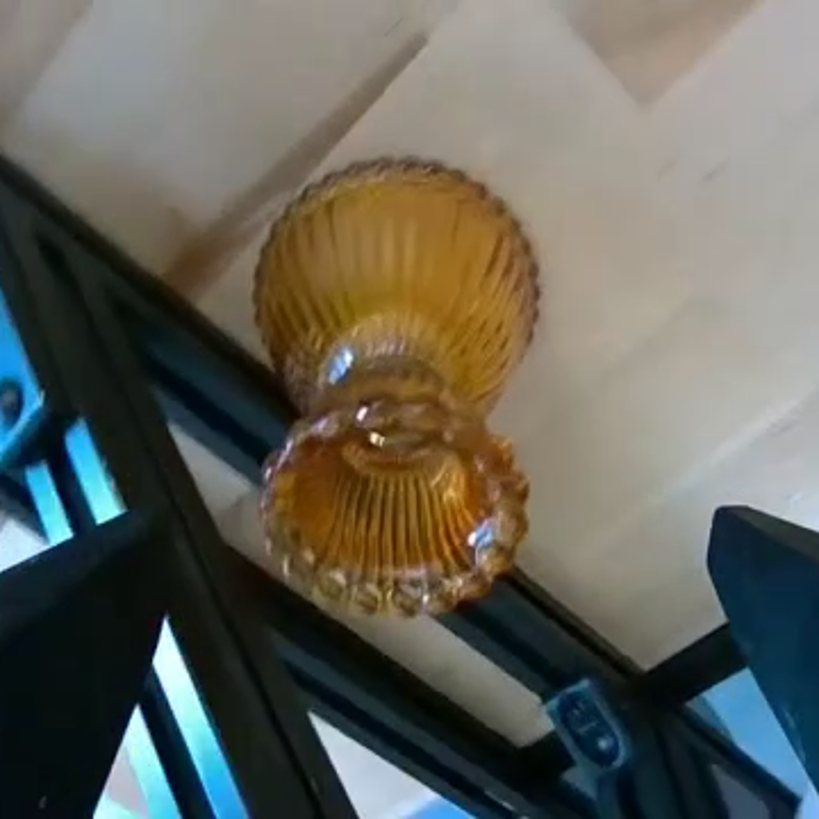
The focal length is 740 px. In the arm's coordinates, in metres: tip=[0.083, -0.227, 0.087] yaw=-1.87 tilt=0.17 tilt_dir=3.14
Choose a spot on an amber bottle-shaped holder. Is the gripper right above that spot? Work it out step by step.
Amber bottle-shaped holder: pixel (399, 271)
Spot straight below the gripper: (390, 304)
Offset right in the picture ~ -0.001 m
Offset up in the picture ~ 0.020 m
Picture right, in the arm's axes = (cos(yaw), sin(yaw)) = (cos(-1.87), sin(-1.87)) = (-0.295, -0.956)
Picture up, in the arm's axes = (-sin(yaw), cos(yaw)) = (0.956, -0.295)
Move = offset right * picture right + offset up * picture up = -0.001 * (-0.295, -0.956) + 0.020 * (0.956, -0.295) = (0.019, -0.005) m
New position = tip + move = (0.083, -0.227) + (0.019, -0.005) = (0.102, -0.232) m
Distance to move = sqrt(0.019**2 + (-0.005)**2) = 0.01965 m
Lined up (within 0.02 m)? 0.01965 < 0.02, so yes
